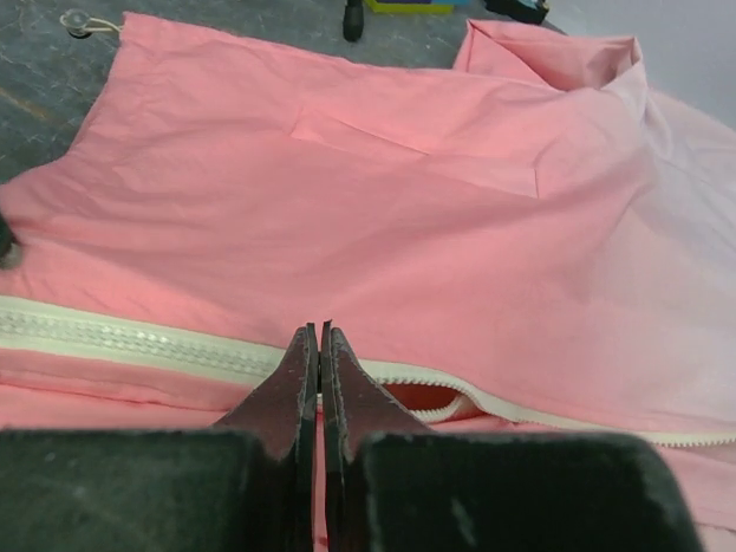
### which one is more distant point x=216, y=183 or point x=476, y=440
Point x=216, y=183.

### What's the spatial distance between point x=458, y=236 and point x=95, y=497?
0.26 metres.

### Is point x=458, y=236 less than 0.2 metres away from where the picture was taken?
Nope.

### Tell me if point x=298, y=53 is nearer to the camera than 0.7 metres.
Yep.

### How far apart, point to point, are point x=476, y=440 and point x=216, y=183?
0.25 metres.

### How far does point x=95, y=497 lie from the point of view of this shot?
0.03 metres.

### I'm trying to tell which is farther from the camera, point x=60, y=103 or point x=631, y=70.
Point x=631, y=70.

